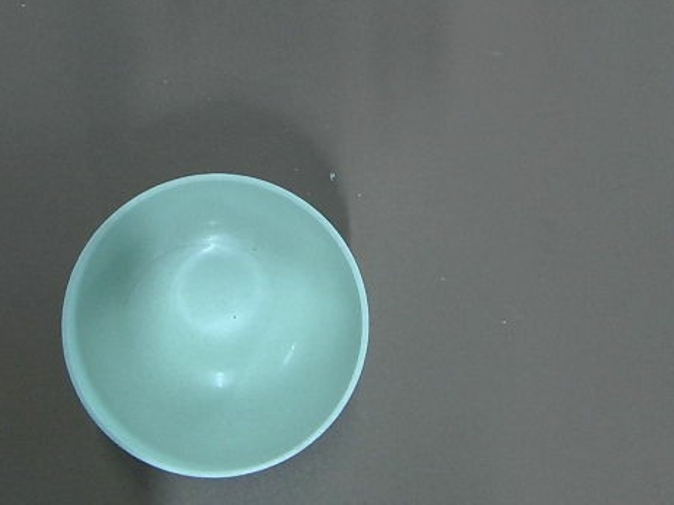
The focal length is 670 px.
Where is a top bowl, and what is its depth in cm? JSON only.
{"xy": [216, 316], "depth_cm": 35.1}
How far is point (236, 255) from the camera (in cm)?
34.8
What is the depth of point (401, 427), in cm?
35.8
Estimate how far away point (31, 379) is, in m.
0.347
